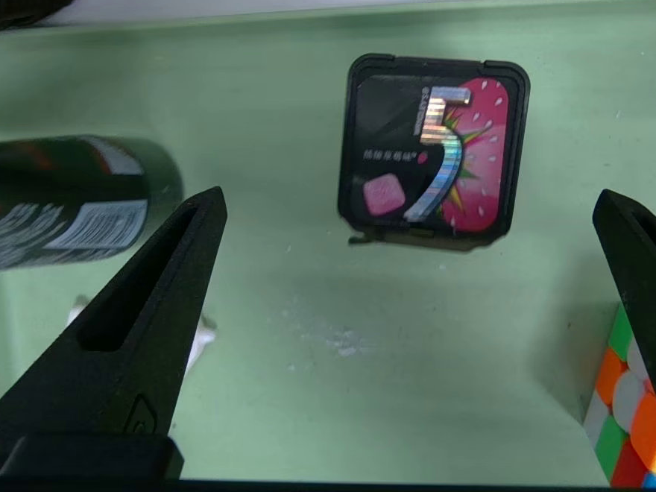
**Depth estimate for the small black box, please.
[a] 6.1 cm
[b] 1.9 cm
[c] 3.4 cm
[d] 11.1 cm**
[d]

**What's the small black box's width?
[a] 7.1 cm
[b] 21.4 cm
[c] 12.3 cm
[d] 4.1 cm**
[d]

